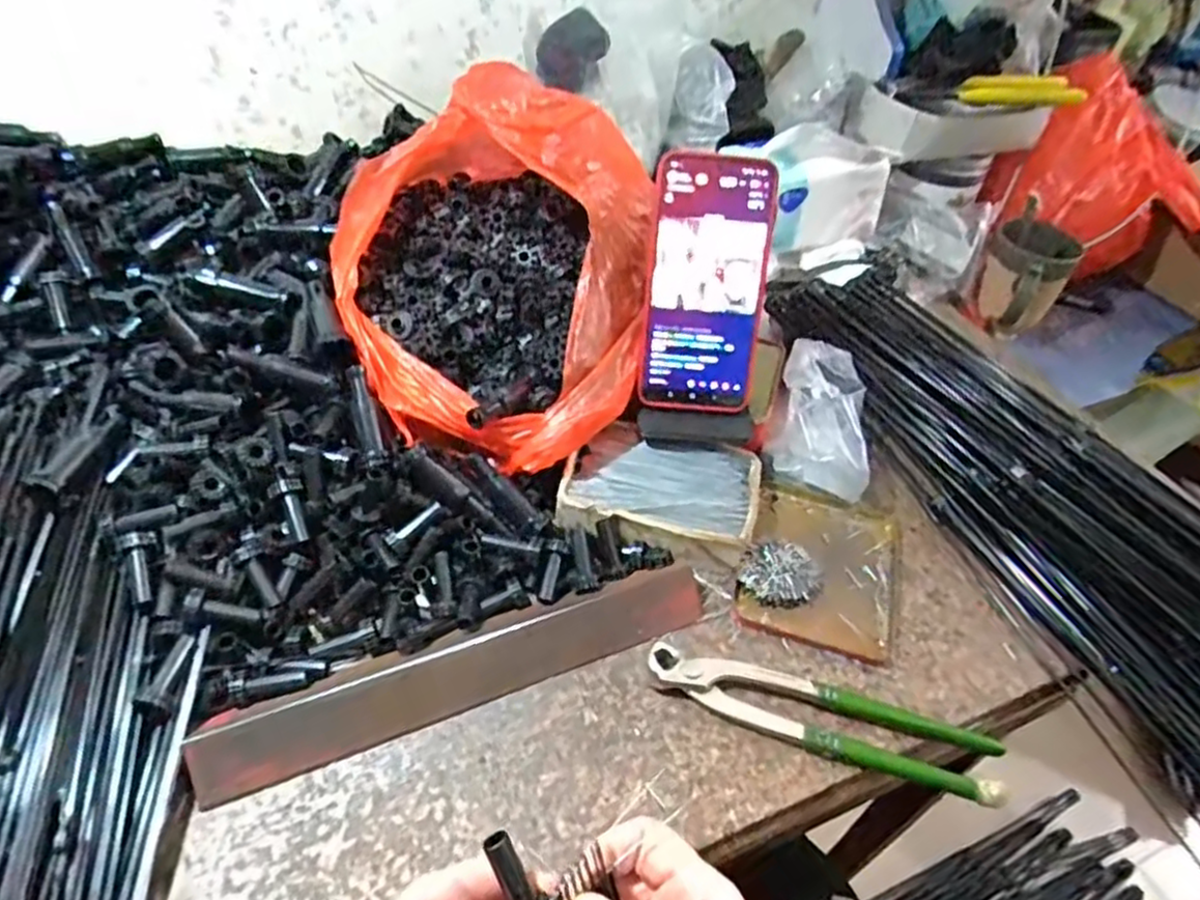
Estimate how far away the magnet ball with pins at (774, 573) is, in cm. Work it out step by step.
Edges: (736, 574), (822, 574)
True size parallel to the image plane ≈ 5.6 cm
Size in pixels = 822 - 736 = 86 px
Focal length ≈ 730 px
Depth = focal length × true size / size in pixels = 730 × 5.6 / 86 = 47.5 cm
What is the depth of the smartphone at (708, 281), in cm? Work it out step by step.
Edges: (720, 152), (698, 411)
True size parallel to the image plane ≈ 17.2 cm
Size in pixels = √((720 - 698)² + (411 - 152)²) = 260 px
Depth = focal length × true size / size in pixels = 730 × 17.2 / 260 = 48.3 cm
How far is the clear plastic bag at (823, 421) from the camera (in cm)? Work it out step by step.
Edges: (818, 340), (818, 489)
True size parallel to the image plane ≈ 11.1 cm
Size in pixels = 489 - 340 = 149 px
Depth = focal length × true size / size in pixels = 730 × 11.1 / 149 = 54.4 cm
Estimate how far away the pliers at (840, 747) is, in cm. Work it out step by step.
Edges: (653, 676), (1004, 786)
True size parallel to the image plane ≈ 20.5 cm
Size in pixels = √((1004 - 653)² + (786 - 676)²) = 368 px
Depth = focal length × true size / size in pixels = 730 × 20.5 / 368 = 40.7 cm
